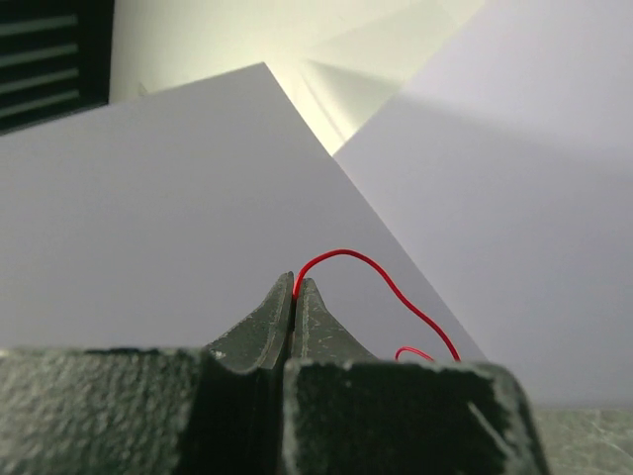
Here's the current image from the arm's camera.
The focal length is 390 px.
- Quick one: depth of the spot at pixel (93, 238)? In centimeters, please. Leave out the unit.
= 71.2
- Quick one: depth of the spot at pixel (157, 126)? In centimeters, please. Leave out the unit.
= 85.8
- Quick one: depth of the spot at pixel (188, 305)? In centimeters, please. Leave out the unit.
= 75.6
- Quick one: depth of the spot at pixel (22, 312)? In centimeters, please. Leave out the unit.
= 62.2
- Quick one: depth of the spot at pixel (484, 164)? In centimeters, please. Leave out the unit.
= 83.4
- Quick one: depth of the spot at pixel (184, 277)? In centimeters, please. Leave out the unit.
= 76.9
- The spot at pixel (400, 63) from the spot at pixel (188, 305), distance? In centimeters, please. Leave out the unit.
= 98.7
